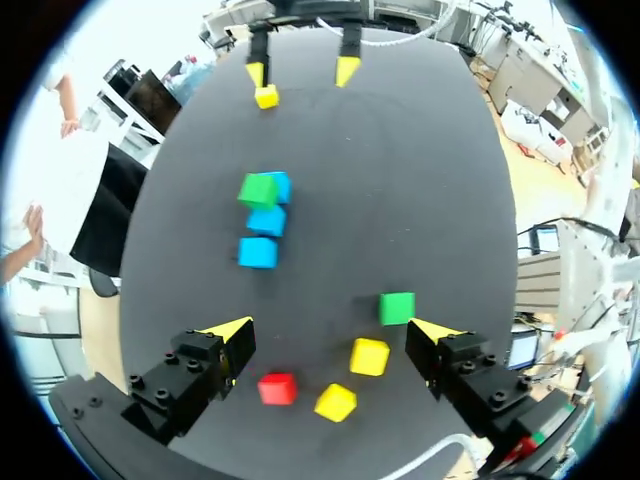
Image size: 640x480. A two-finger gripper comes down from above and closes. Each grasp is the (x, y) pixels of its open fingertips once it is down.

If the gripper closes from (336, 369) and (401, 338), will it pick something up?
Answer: Yes

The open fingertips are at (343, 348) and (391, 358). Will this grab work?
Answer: Yes

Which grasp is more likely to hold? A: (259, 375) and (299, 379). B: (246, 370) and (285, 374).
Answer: A

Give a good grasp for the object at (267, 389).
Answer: [[257, 385], [305, 387]]

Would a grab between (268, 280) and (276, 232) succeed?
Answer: No

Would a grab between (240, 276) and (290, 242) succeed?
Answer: Yes

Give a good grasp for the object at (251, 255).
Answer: [[234, 258], [292, 253]]

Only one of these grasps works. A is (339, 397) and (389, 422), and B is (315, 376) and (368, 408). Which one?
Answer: B

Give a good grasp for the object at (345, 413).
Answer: [[316, 388], [354, 409]]

